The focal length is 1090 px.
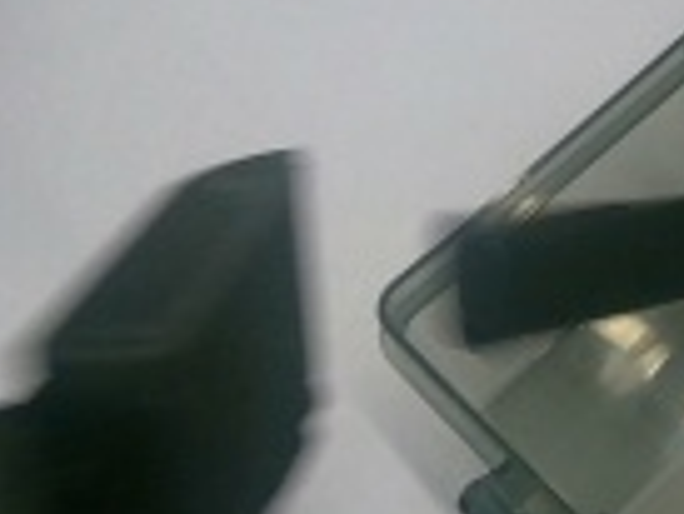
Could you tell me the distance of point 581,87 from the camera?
21.7cm

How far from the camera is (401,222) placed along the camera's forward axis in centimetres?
21.7

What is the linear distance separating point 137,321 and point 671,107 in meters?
0.121

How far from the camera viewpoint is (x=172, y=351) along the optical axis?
6.3 centimetres

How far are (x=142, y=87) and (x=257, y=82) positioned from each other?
0.099 ft

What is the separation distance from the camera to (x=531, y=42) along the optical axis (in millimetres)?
229

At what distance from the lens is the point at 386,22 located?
249 millimetres

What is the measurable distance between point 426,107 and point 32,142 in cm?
9.7

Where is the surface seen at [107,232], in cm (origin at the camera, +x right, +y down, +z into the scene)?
(-4.8, -0.5, 24.5)

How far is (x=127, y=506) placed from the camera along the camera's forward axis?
0.213ft

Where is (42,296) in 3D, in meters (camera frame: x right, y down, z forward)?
(-0.060, 0.008, 0.242)

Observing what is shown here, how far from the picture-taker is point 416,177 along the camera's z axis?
22.1cm

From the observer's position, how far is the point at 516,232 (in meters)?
0.159

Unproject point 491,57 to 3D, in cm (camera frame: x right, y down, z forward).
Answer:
(3.3, -4.3, 23.1)

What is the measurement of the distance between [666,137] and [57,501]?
128 millimetres

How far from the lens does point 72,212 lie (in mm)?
252
